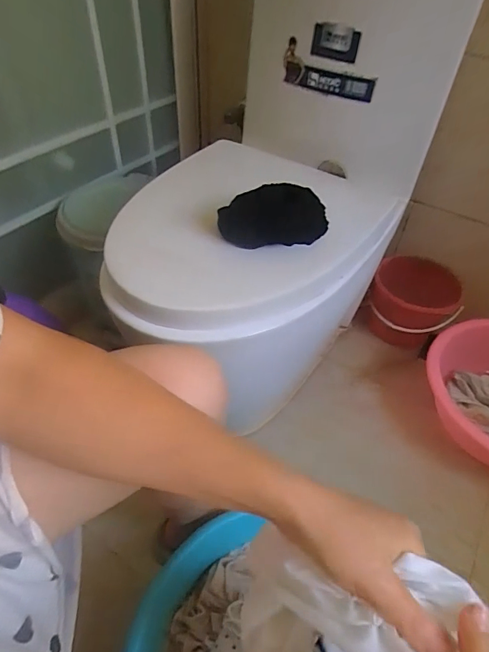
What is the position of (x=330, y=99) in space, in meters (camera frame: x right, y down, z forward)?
(0.157, -0.411, 0.739)

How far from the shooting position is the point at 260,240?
0.567 m

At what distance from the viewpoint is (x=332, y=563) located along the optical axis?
25.2cm

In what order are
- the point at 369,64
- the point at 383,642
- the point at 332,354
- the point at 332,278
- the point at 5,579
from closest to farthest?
the point at 383,642, the point at 5,579, the point at 332,278, the point at 369,64, the point at 332,354

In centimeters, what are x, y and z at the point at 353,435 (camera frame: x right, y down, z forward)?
(23.7, 24.0, 89.0)

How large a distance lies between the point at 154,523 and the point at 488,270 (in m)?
0.958

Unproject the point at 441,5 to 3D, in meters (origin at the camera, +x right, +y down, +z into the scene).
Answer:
(0.266, -0.433, 0.550)

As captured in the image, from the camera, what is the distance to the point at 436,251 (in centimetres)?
104.8

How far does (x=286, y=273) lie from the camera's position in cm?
53.5

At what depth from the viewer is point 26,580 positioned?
363 mm

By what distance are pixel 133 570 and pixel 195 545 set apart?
199 millimetres

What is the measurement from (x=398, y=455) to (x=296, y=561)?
65.8 cm

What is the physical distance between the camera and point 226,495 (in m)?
0.271

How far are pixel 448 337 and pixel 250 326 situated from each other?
24.81 inches

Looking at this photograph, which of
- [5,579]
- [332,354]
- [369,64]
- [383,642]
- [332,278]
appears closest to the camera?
[383,642]

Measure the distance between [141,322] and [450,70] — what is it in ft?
2.009

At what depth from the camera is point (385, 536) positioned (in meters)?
0.263

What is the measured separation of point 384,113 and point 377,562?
72.5 centimetres

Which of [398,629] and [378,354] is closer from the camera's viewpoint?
[398,629]

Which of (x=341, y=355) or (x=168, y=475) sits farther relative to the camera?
(x=341, y=355)

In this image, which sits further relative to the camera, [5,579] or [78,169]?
[78,169]

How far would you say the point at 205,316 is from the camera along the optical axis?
49.4 cm

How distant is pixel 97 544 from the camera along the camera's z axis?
724 millimetres
